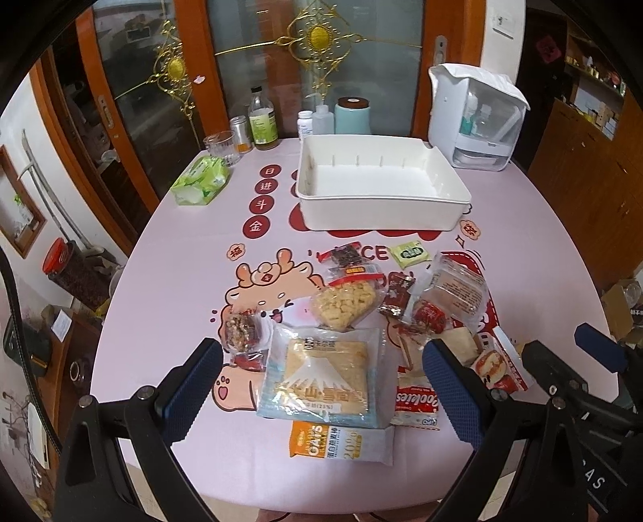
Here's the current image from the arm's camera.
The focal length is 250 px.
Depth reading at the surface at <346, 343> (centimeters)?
30.2 centimeters
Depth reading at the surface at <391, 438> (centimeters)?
24.4 centimeters
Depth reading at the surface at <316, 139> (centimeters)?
51.8 centimeters
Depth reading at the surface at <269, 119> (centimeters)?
57.8 centimeters
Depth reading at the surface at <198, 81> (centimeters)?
50.4 centimeters
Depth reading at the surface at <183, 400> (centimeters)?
6.9 centimeters
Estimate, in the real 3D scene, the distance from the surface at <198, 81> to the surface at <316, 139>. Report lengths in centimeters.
43.8 centimeters
